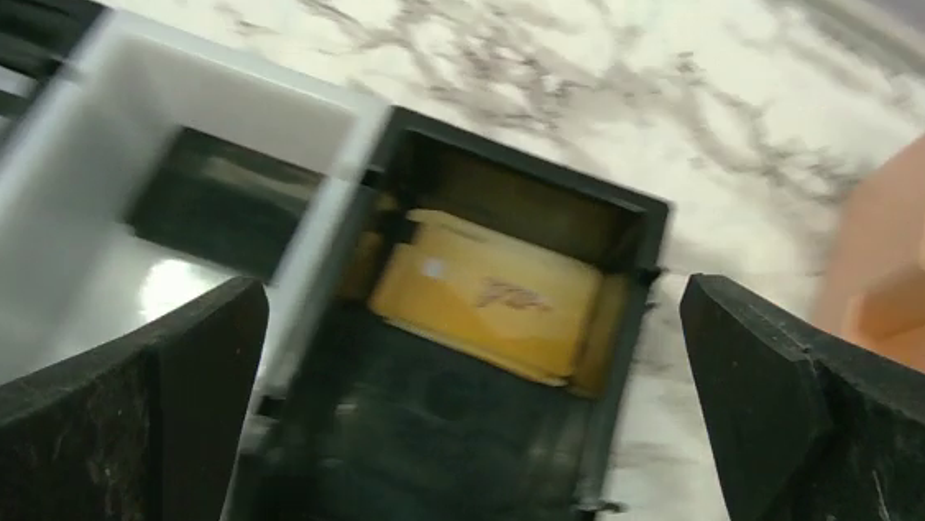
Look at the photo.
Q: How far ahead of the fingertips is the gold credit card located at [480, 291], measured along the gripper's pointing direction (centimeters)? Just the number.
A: 9.6
